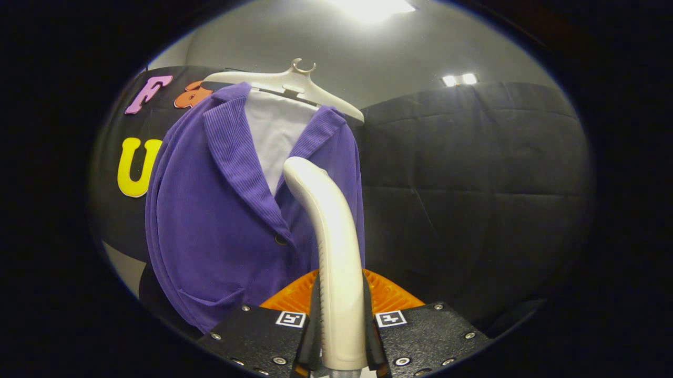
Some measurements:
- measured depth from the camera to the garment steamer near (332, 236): 4.7 inches
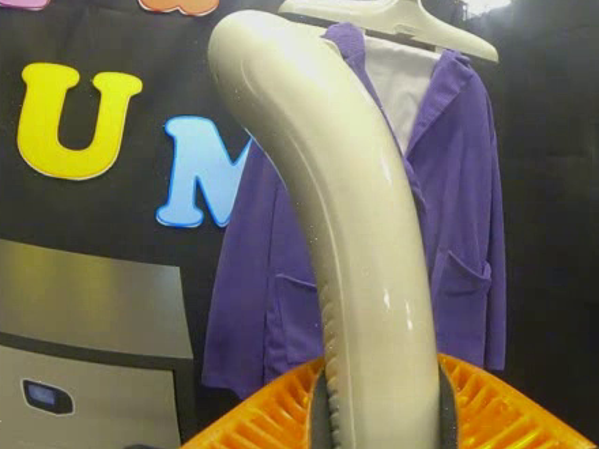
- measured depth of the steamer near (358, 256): 4.7 inches
